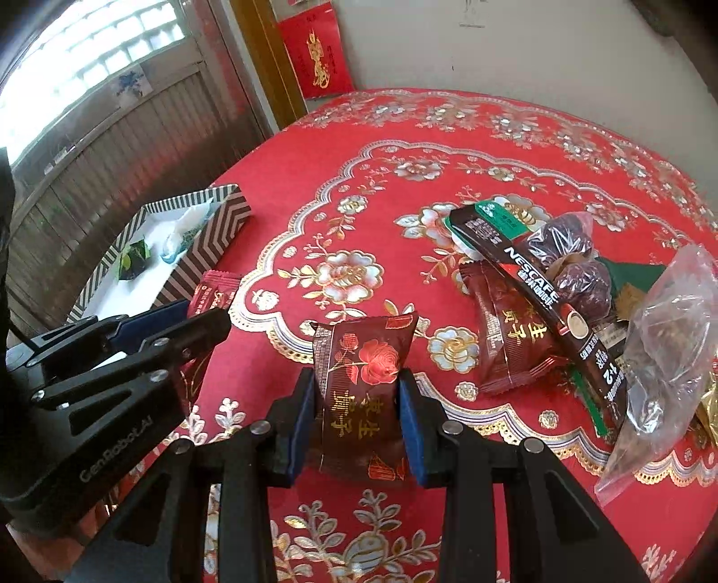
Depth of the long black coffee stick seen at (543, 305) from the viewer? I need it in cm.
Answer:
approximately 10.9 cm
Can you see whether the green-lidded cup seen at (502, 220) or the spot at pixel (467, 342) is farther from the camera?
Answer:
the green-lidded cup seen at (502, 220)
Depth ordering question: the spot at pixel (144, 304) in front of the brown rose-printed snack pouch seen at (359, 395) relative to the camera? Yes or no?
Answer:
no
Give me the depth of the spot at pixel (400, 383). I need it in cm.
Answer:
approximately 10.6 cm
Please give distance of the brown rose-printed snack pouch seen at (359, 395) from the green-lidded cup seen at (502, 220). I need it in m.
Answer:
approximately 0.154 m
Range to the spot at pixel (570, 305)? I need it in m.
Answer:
approximately 0.108 m
